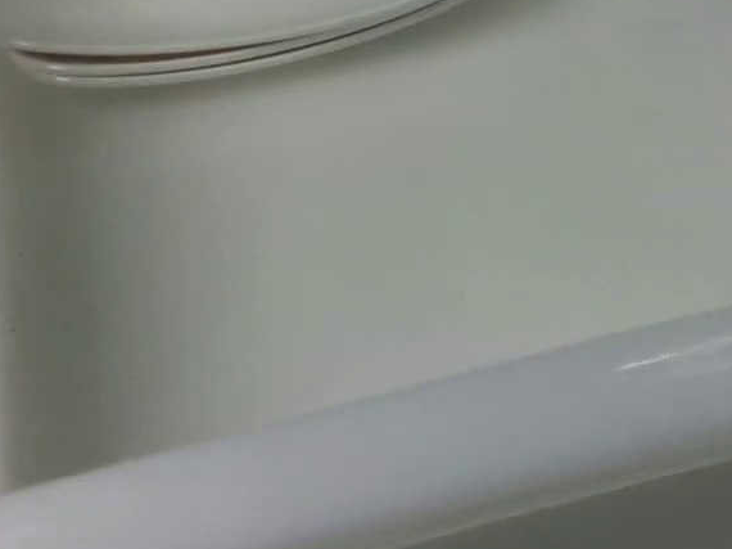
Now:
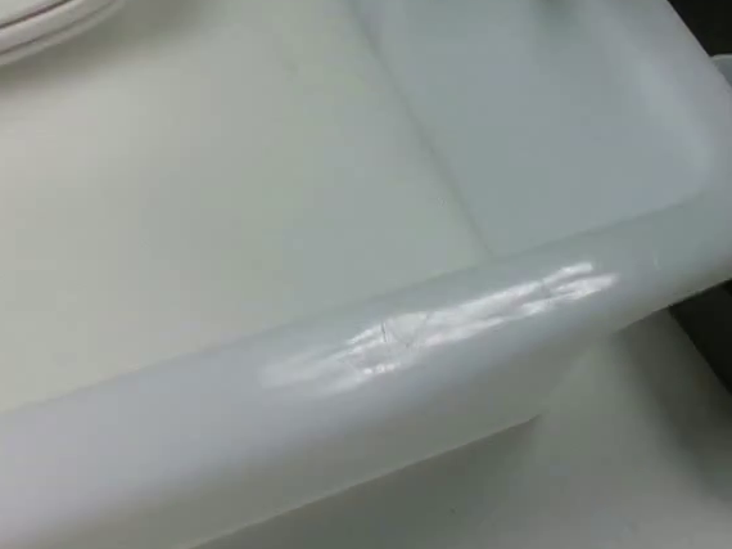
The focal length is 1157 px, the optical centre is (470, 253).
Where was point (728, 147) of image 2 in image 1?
out of view
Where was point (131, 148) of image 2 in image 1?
[519, 111]
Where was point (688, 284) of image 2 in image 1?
out of view
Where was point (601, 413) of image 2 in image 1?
out of view
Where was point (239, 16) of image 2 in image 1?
out of view
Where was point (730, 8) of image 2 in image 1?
out of view
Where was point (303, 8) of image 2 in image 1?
out of view
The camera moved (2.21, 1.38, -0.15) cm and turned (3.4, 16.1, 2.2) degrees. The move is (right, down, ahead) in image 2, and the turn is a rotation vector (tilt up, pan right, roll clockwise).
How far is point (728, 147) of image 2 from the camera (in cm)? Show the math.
In image 1: out of view, so can't triangulate
Depth by eye ≈ 33.3 cm
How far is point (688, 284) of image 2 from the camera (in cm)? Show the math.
In image 1: out of view, so can't triangulate
Depth by eye ≈ 31.4 cm
